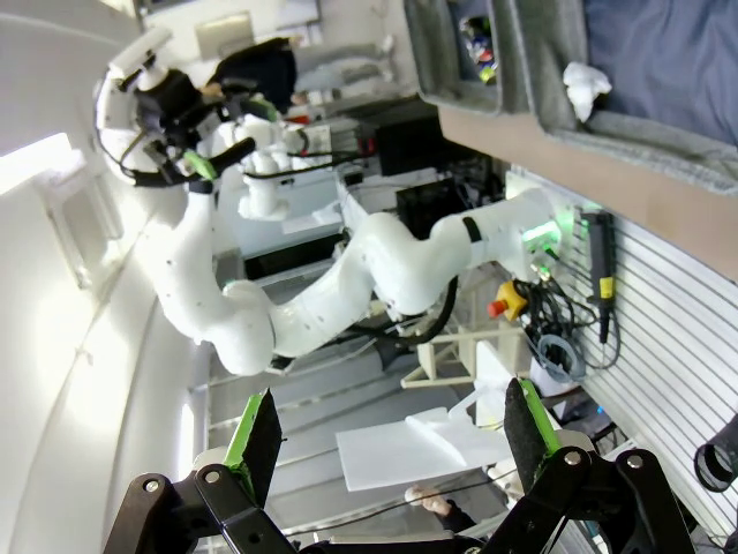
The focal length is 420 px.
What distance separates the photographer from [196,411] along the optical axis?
337.5 cm

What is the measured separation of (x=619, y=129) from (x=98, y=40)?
4274mm

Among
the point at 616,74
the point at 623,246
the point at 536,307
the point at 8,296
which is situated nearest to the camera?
the point at 616,74

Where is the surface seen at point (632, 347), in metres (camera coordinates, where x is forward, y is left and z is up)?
(0.679, -0.499, -0.116)

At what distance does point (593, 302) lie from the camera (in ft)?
2.347

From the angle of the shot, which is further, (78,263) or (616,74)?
(78,263)

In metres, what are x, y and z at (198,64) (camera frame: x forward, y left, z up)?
(4.475, 2.092, 2.767)

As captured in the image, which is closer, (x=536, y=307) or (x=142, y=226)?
(x=536, y=307)

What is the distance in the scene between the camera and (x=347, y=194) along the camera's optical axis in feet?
8.490

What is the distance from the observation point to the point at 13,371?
134.8cm

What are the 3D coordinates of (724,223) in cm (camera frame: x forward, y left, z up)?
(30.2, -35.0, 6.2)

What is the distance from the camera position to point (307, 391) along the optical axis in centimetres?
382.2

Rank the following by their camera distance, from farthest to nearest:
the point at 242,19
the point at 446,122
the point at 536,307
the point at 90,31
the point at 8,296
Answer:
1. the point at 242,19
2. the point at 90,31
3. the point at 8,296
4. the point at 536,307
5. the point at 446,122

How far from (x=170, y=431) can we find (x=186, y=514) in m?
3.192

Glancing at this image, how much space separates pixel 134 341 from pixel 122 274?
505 millimetres

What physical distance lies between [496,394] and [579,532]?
44.4cm

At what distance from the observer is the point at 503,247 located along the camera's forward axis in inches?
31.95

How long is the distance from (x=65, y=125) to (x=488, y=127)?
288.9 centimetres

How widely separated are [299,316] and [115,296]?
7.879ft

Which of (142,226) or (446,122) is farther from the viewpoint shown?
(142,226)

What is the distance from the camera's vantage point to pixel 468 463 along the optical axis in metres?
0.792

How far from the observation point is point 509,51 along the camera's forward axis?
0.470m

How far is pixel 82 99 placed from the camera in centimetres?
253.1
